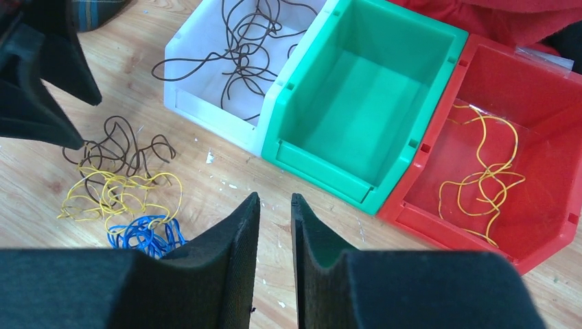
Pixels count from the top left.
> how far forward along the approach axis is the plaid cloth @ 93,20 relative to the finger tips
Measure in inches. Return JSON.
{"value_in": 11.9}
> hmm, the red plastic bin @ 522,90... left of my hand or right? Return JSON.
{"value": "right"}
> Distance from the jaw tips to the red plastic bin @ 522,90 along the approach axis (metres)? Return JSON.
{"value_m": 0.149}
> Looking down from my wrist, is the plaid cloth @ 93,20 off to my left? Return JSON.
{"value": true}
